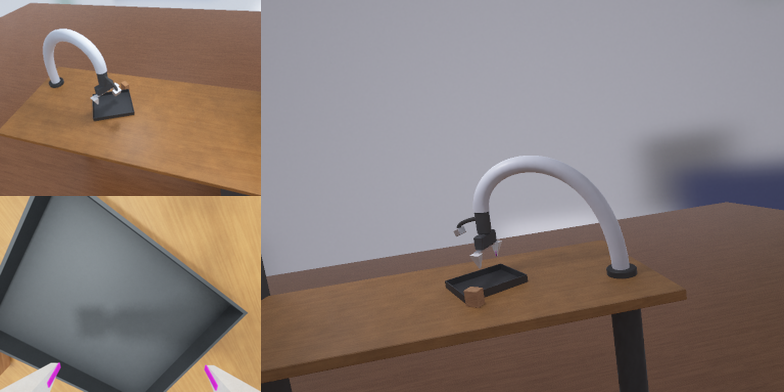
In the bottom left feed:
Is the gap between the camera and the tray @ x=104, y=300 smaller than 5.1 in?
no

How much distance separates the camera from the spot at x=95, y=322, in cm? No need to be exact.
18

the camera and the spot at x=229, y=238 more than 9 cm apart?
yes

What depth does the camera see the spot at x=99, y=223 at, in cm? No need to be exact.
14

